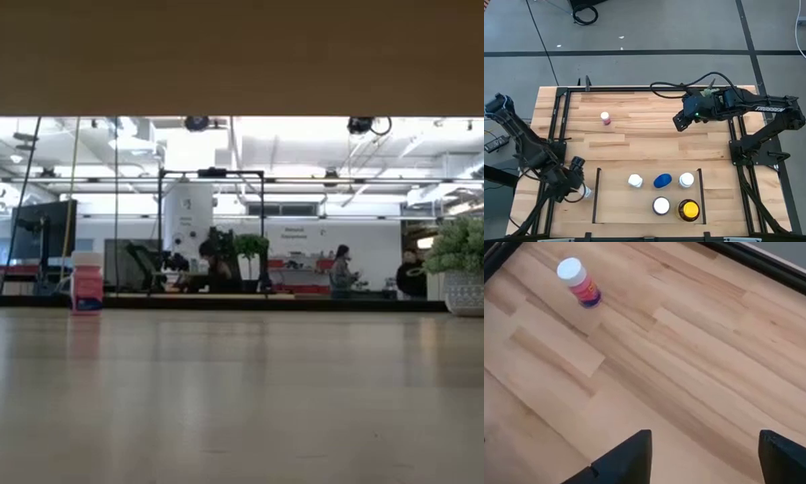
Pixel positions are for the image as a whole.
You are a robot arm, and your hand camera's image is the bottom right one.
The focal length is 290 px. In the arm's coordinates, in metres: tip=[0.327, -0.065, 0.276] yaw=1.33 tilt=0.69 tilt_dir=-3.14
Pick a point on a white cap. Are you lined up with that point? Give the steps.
White cap: pixel (580, 281)
Where the gripper would land if lowered straight down: (732, 471)
Gap right in the image ≈ -0.211 m
Gap up in the image ≈ 0.271 m
Image right, in the arm's axes = (cos(yaw), sin(yaw)) = (cos(1.33), sin(1.33)) = (0.238, 0.971)
Image up, in the arm's axes = (-sin(yaw), cos(yaw)) = (-0.971, 0.238)
Move = gap right × image right + gap up × image up = -0.211 × (0.238, 0.971) + 0.271 × (-0.971, 0.238) = (-0.313, -0.140) m
Goal = tip + move = (0.327, -0.065) + (-0.313, -0.140) = (0.014, -0.205) m
Length of the move = √((-0.313)² + (-0.140)²) = 0.343 m
Lined up (within 0.02 m)? 0.343 ≥ 0.02, so no
